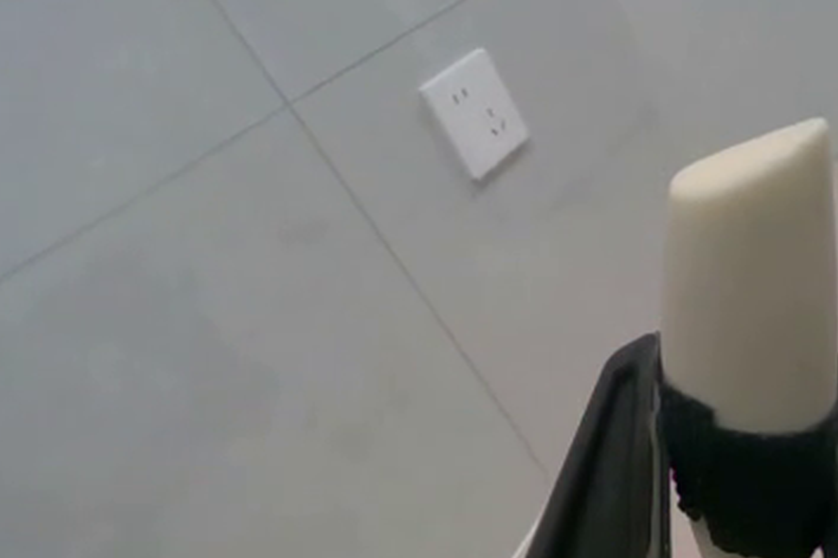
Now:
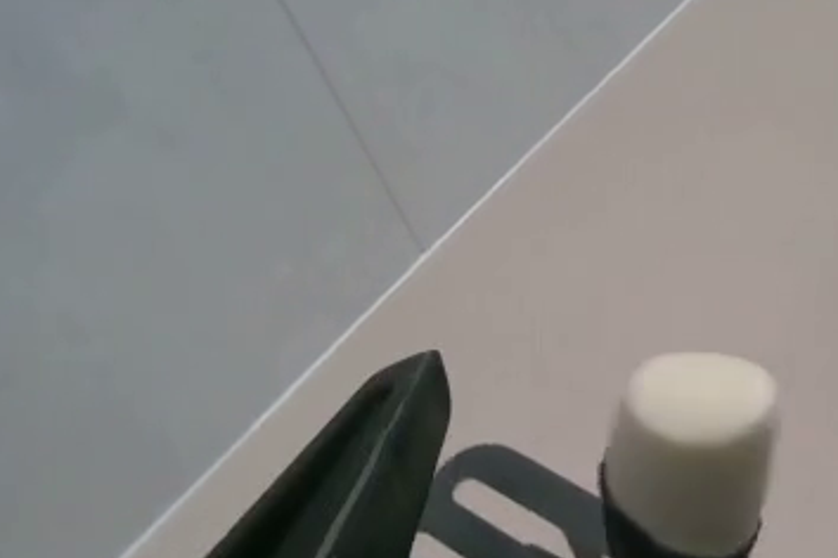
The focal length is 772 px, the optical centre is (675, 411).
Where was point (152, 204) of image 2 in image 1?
[330, 489]
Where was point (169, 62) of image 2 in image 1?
[339, 371]
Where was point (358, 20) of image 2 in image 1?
[479, 298]
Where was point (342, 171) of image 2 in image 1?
[475, 425]
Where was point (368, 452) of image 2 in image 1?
on the gripper
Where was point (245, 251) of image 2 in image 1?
[402, 512]
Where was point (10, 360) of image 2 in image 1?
out of view
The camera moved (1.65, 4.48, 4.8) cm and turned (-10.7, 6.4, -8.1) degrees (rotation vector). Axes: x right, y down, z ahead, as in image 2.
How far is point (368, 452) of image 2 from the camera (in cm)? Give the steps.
Same point in image 1: it moves with the camera, so can't triangulate
Depth ≈ 9.9 cm
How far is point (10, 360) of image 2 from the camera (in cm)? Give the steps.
Same point in image 1: out of view, so can't triangulate
Depth ≈ 43.2 cm
